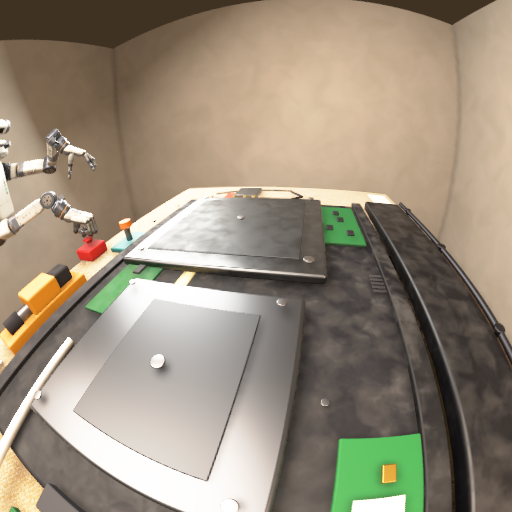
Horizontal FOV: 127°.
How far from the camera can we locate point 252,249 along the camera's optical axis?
53.8cm

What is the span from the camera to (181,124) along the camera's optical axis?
2.185m

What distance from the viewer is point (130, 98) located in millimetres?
2082

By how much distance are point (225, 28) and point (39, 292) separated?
266.7 cm

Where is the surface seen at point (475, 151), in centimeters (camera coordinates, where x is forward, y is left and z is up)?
(129.4, -204.6, 97.4)

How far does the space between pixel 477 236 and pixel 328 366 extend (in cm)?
223.6

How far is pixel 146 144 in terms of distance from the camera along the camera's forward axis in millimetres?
2379

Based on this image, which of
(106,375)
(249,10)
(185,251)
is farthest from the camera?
(249,10)

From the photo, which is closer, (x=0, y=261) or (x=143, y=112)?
(x=0, y=261)

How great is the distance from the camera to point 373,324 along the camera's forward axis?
0.355 m

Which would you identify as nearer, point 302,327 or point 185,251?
point 302,327

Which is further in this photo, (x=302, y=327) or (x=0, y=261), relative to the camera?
(x=0, y=261)

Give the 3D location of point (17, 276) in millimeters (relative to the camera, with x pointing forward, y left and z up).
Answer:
(1278, 2147, -185)

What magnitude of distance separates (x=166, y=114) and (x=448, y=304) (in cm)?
284.4

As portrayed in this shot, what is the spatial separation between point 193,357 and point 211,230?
0.413m

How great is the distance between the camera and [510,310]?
0.908 meters

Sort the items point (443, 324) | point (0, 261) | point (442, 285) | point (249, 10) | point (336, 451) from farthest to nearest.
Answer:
point (249, 10), point (0, 261), point (442, 285), point (443, 324), point (336, 451)

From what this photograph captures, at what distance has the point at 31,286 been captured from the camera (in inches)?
15.85

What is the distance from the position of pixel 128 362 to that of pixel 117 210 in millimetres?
2917

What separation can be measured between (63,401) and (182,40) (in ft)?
9.742

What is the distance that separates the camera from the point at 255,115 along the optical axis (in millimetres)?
2005

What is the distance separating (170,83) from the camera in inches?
76.33

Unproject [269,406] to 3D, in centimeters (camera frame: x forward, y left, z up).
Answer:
(23.4, -1.6, -17.9)
